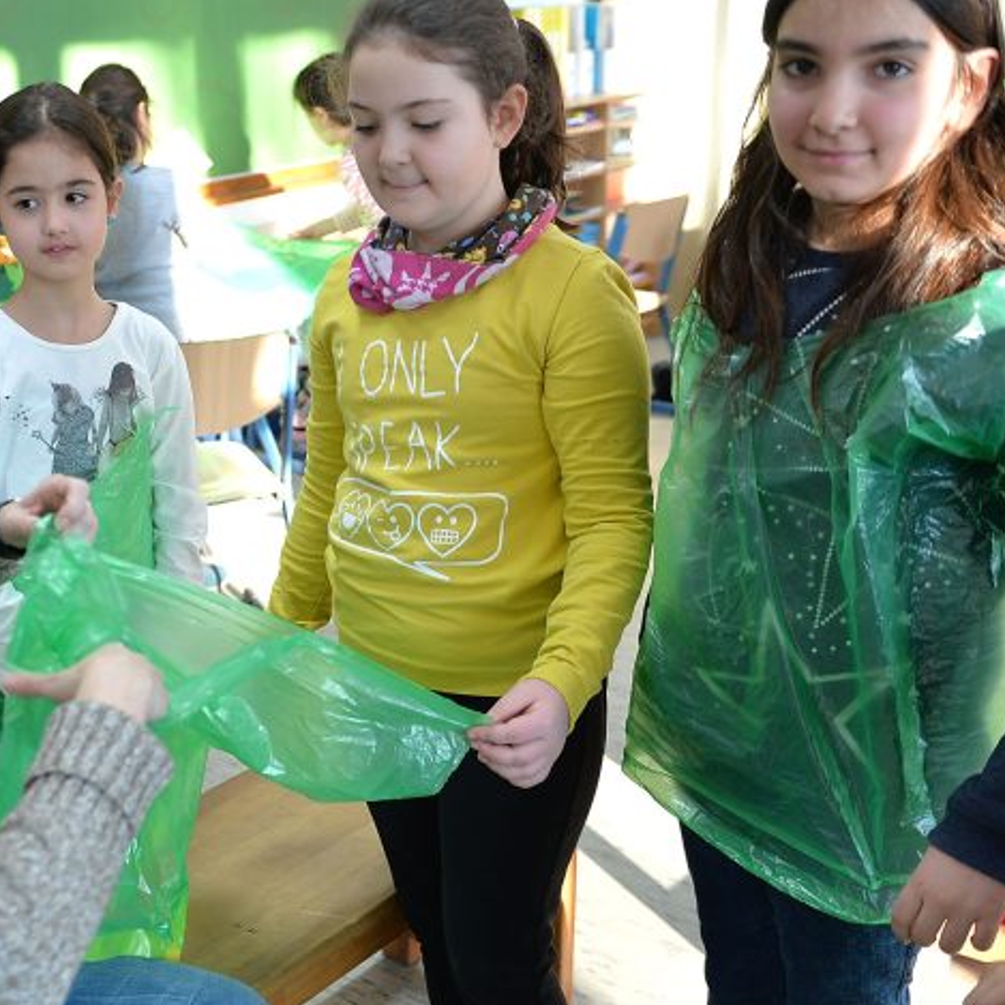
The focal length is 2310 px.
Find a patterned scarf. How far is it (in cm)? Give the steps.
Pixel: (448, 264)
Opposite edges: (352, 292), (553, 217)
Size in pixels = √((553 - 352)² + (292 - 217)²) = 215 px
Real size ≈ 19.3 cm
Depth = focal length · real size / size in pixels = 2310 · 19.3 / 215 = 207.4 cm
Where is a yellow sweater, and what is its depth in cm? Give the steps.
Pixel: (476, 478)
Opposite edges: (433, 688), (545, 234)
Size in pixels = √((545 - 433)² + (688 - 234)²) = 468 px
Real size ≈ 42.2 cm
Depth = focal length · real size / size in pixels = 2310 · 42.2 / 468 = 208.3 cm
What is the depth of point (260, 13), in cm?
548.4
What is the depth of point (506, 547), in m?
2.09
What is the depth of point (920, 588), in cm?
187.2
